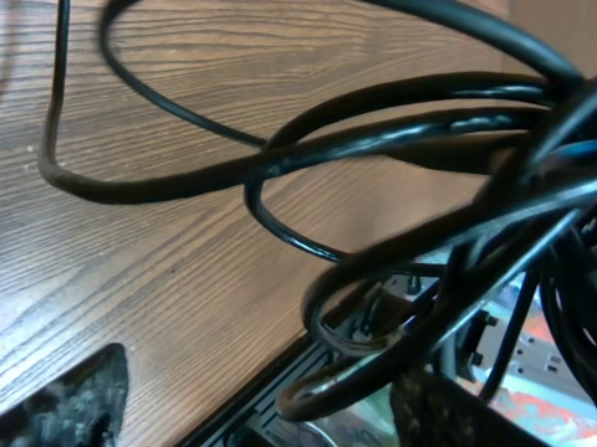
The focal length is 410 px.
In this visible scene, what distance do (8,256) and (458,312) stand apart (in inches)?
9.27

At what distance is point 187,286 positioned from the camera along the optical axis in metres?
0.325

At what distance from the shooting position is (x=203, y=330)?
1.155 feet

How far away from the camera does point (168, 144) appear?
28.1 centimetres

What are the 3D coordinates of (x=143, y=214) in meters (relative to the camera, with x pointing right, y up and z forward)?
(-0.109, 0.006, 0.277)

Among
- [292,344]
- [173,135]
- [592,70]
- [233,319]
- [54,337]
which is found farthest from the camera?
[592,70]

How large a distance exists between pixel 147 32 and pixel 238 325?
0.866 ft

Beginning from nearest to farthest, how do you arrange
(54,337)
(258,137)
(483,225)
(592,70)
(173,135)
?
1. (483,225)
2. (54,337)
3. (173,135)
4. (258,137)
5. (592,70)

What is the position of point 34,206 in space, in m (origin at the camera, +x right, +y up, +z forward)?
(-0.152, 0.010, 0.219)

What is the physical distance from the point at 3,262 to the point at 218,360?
8.52 inches

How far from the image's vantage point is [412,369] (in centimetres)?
8.7

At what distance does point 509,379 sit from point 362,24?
0.392 m

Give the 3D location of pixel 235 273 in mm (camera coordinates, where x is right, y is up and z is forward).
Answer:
(-58, -46, 368)

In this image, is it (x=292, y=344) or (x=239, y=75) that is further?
(x=292, y=344)

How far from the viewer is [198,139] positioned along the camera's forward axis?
11.82 inches

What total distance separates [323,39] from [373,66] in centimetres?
10.3

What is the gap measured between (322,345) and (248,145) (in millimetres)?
269

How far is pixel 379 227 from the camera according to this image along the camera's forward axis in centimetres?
58.5

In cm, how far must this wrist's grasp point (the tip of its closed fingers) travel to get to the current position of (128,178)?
20.8

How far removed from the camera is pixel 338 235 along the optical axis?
1.642 ft

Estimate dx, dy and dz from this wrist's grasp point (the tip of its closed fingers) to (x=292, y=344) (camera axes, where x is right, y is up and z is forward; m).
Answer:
(0.001, -0.107, 0.377)

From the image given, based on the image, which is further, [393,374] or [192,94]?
[192,94]

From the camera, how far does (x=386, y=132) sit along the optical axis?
89 millimetres

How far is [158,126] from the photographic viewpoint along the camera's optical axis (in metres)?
0.271

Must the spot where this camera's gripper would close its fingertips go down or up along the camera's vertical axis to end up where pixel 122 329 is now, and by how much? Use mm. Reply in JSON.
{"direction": "down", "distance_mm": 44}

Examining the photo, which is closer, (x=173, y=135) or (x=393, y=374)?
(x=393, y=374)

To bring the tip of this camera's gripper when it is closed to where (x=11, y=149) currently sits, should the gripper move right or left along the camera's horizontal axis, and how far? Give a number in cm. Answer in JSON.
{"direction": "left", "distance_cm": 14.5}
